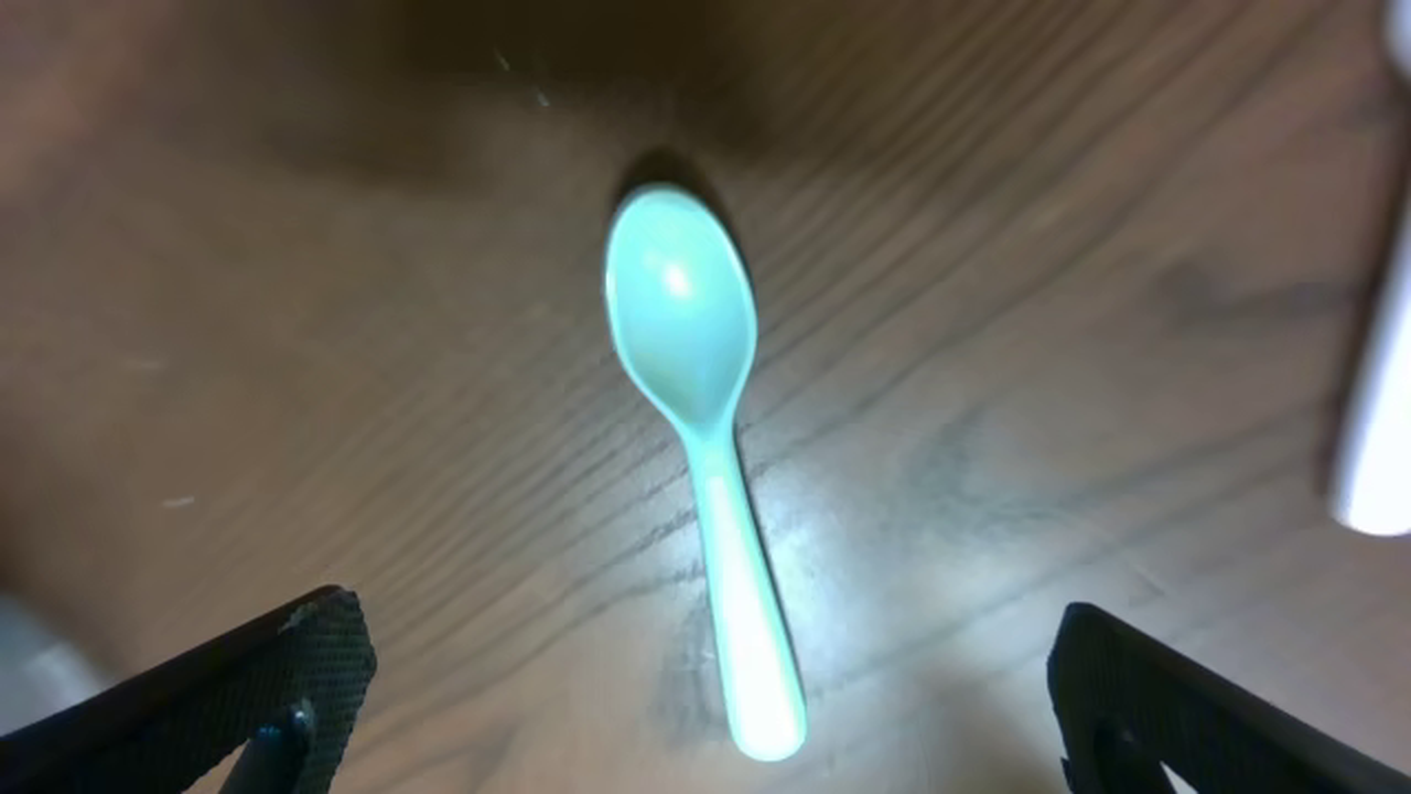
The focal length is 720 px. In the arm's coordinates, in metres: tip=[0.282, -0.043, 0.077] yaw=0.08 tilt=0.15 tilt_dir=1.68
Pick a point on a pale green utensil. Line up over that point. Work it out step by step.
Pale green utensil: pixel (684, 323)
Going straight down, the gripper lands at: (701, 449)
Error right in the picture ≈ -0.005 m
Error up in the picture ≈ 0.030 m
Picture right, in the arm's axes = (cos(yaw), sin(yaw)) = (cos(0.08), sin(0.08)) = (0.997, 0.080)
Picture up, in the arm's axes = (-sin(yaw), cos(yaw)) = (-0.080, 0.997)
Move = error right × picture right + error up × picture up = -0.005 × (0.997, 0.080) + 0.030 × (-0.080, 0.997) = (-0.007, 0.030) m
New position = tip + move = (0.282, -0.043) + (-0.007, 0.030) = (0.275, -0.013) m
Distance to move = √((-0.007)² + 0.030²) = 0.031 m
Lined up to begin with (within 0.02 m)? 0.031 ≥ 0.02, so no
